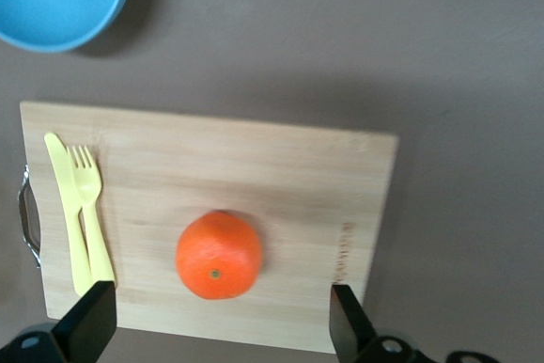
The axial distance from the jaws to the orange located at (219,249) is 0.126 metres.
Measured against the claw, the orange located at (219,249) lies left.
